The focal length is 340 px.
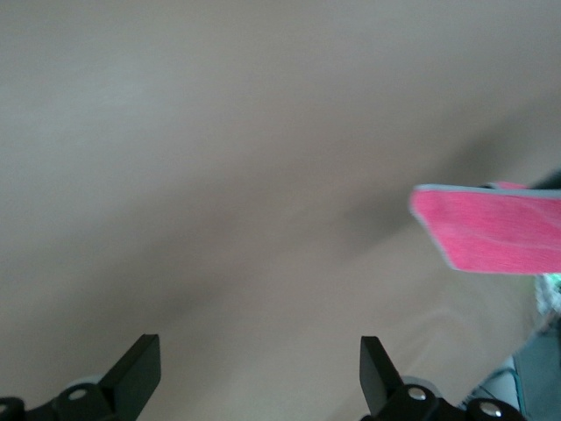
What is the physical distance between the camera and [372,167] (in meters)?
0.613

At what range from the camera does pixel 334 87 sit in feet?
1.814

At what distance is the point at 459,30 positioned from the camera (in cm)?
63.5

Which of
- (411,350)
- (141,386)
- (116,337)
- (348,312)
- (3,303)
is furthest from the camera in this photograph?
(411,350)

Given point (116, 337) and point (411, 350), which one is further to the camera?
point (411, 350)

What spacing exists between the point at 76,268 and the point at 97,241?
4.4 centimetres

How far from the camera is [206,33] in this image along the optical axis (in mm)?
459

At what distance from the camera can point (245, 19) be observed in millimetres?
477

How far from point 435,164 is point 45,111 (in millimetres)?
646

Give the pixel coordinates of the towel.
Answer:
(494,230)

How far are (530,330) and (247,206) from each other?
0.908 metres

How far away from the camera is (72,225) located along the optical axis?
17.12 inches

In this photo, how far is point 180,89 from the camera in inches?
18.05

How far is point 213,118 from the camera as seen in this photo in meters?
0.484

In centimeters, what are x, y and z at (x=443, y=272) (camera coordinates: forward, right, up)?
(74.2, 35.3, -12.7)

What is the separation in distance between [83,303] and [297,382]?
0.395 m

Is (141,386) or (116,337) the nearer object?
(141,386)

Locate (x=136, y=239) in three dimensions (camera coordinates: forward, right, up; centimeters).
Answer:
(47.0, -20.4, -3.5)
